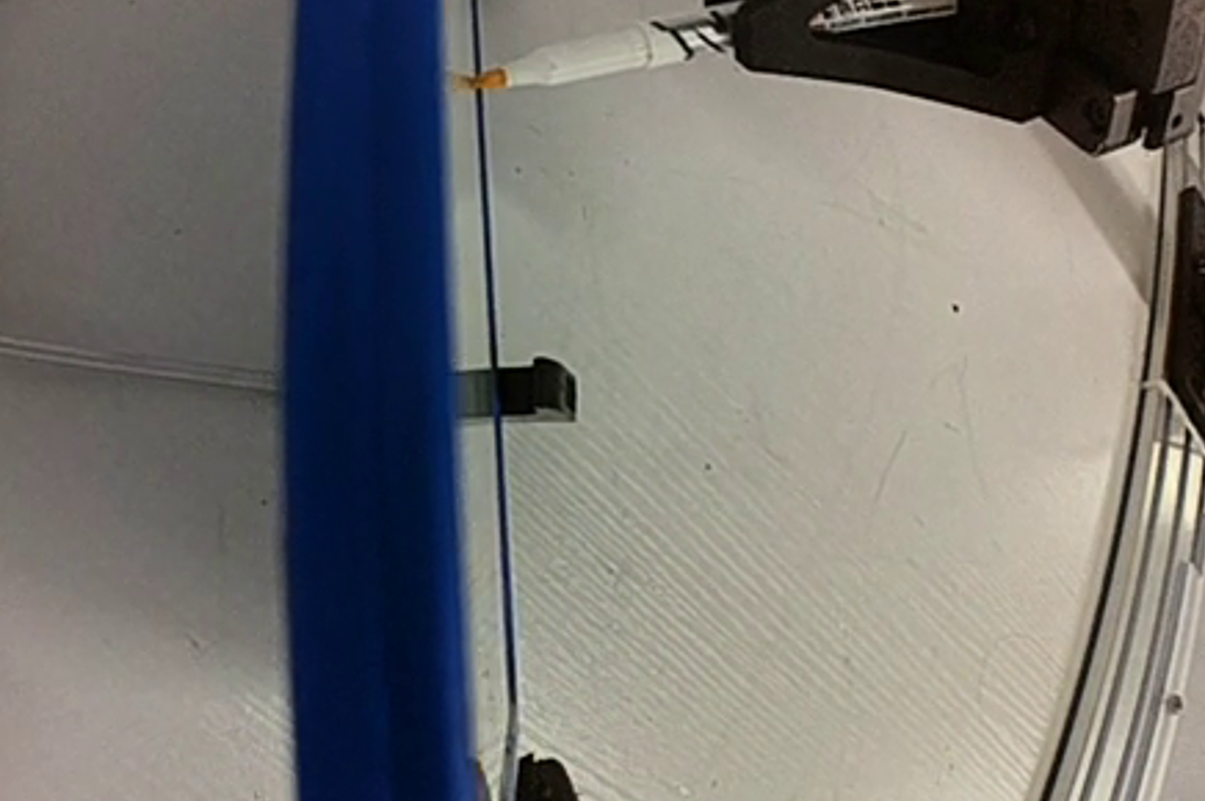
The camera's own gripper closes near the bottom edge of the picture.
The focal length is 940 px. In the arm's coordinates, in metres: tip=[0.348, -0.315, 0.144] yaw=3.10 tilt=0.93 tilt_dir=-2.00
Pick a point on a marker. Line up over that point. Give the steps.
Marker: at (653, 42)
Going straight down, the gripper lands at: (240, 721)
Gap right in the picture ~ 0.045 m
Gap up in the picture ~ 0.130 m
Picture right, in the arm's axes = (cos(yaw), sin(yaw)) = (cos(3.10), sin(3.10)) = (-0.999, 0.042)
Picture up, in the arm's axes = (-sin(yaw), cos(yaw)) = (-0.042, -0.999)
Move = gap right * picture right + gap up * picture up = 0.045 * (-0.999, 0.042) + 0.130 * (-0.042, -0.999) = (-0.050, -0.128) m
Target = tip + move = (0.348, -0.315) + (-0.050, -0.128) = (0.298, -0.443) m
Distance to move = sqrt((-0.050)**2 + (-0.128)**2) = 0.137 m
Lined up to begin with (within 0.02 m)? 0.137 >= 0.02, so no
